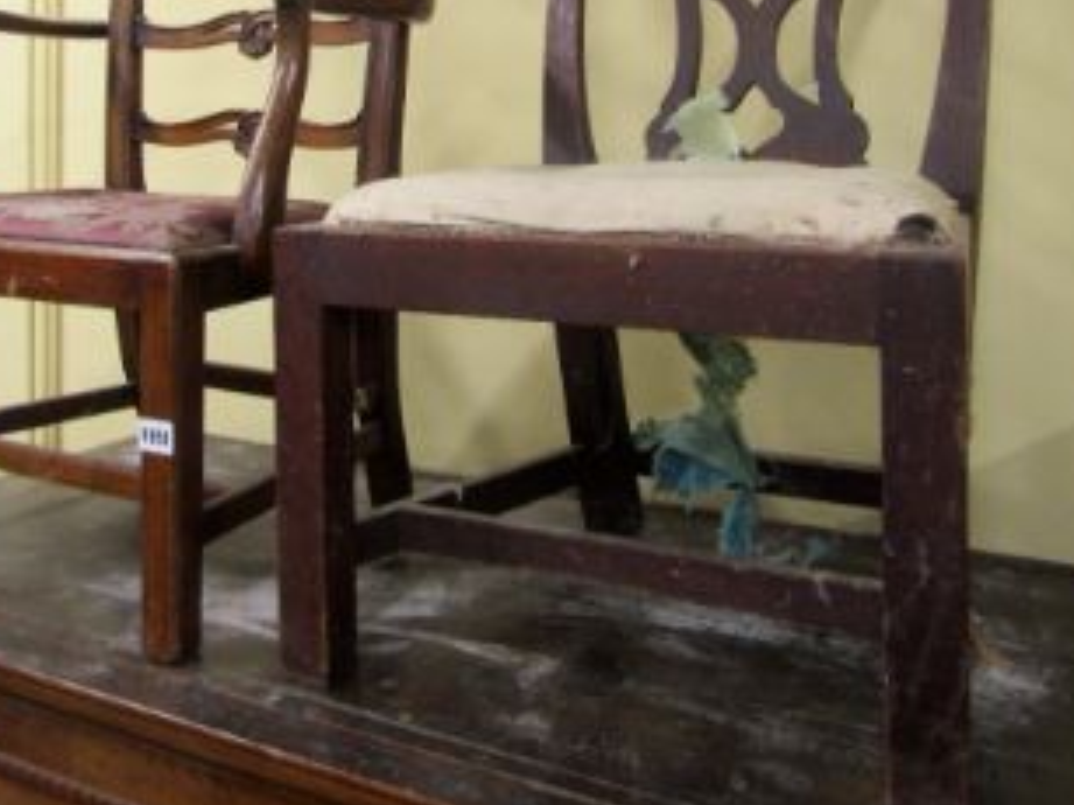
Distance of the chair leg at [925, 554] from camera < 0.67 m?
=> No.
how far the chair seat at [669, 204] from the chair leg at [925, 554]
Answer in a sentence.
=> The distance of the chair seat at [669, 204] from the chair leg at [925, 554] is about 0.29 m.
Can you estimate how far the surface at [680, 456] is from the surface at [1030, 61]? Answer in a sentence.
=> distance from the surface at [1030, 61] to the surface at [680, 456] is roughly 0.57 m
Out of the surface at [1030, 61] and the surface at [743, 211], which is closer in? Answer in a sentence.
=> Comparing how far the surface at [1030, 61] and the surface at [743, 211] are from the camera, the nearer is the surface at [743, 211].
Which is closer: the chair seat at [669, 204], the surface at [145, 264]? Answer in a sentence.
=> Between the chair seat at [669, 204] and the surface at [145, 264], the one more in the foreground is the chair seat at [669, 204].
what is distance of the surface at [680, 456] to the camera
Answer in a sentence.
=> The range from the camera to the surface at [680, 456] is 1.50 m.
What is the true 3D distance from the surface at [743, 211] to the surface at [145, 264]? Answer in a sentence.
=> The Euclidean distance from the surface at [743, 211] to the surface at [145, 264] measures 0.51 m.
